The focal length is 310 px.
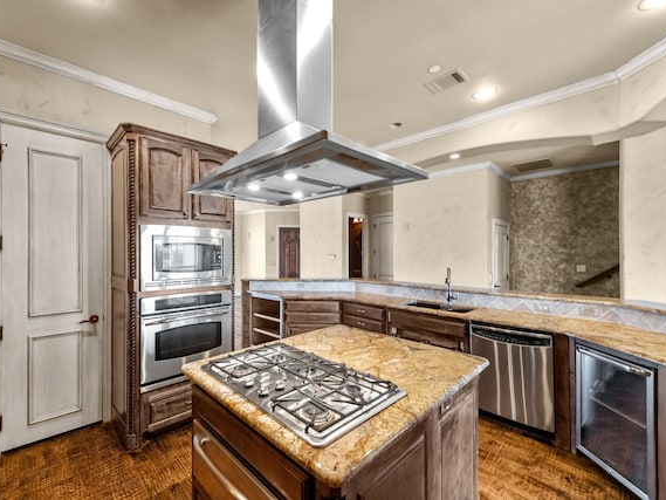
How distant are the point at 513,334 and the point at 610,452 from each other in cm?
87

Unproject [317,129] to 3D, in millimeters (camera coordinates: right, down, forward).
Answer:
(-69, -525, 1362)

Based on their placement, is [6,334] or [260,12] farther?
[6,334]

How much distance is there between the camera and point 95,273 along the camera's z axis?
2.57 m

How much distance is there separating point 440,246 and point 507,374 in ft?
8.35

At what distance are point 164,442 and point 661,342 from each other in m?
3.55

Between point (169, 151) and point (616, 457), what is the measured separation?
3.74 metres

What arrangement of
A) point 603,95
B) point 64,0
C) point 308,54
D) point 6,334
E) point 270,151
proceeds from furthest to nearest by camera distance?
point 603,95
point 6,334
point 64,0
point 308,54
point 270,151

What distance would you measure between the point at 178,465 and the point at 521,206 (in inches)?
236

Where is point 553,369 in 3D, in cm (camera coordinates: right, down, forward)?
(164, 89, 241)

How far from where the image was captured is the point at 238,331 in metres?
5.57

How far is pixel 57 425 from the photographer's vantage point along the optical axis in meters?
2.38

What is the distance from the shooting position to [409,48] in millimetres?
2303

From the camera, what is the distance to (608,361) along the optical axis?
207 centimetres

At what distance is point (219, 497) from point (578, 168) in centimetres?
618

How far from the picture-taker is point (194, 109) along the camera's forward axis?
3.12 metres

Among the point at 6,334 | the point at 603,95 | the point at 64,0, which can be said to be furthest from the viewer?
the point at 603,95

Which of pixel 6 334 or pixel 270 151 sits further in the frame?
pixel 6 334

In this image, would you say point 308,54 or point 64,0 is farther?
point 64,0

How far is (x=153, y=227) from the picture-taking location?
2.32 meters

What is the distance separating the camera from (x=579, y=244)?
16.7 ft

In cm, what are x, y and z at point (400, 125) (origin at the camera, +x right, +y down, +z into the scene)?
(79, -145, 370)

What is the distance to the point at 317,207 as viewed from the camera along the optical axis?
19.1 feet
